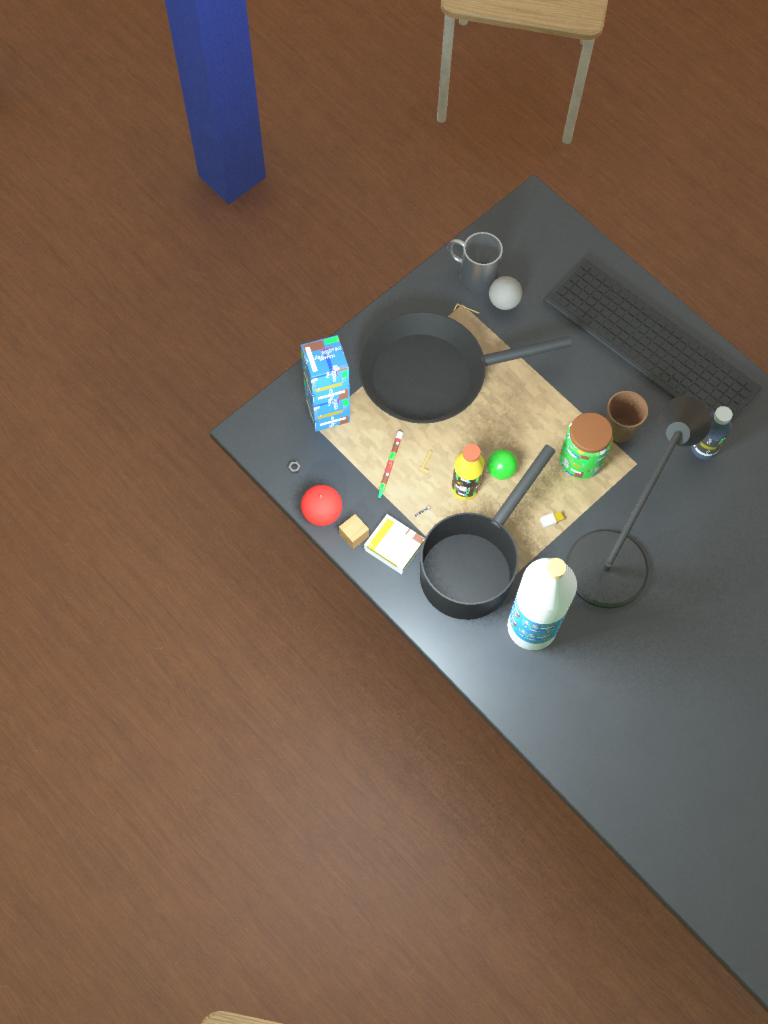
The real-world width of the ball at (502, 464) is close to 0.05 meters.
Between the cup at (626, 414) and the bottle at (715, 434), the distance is 0.18 meters.
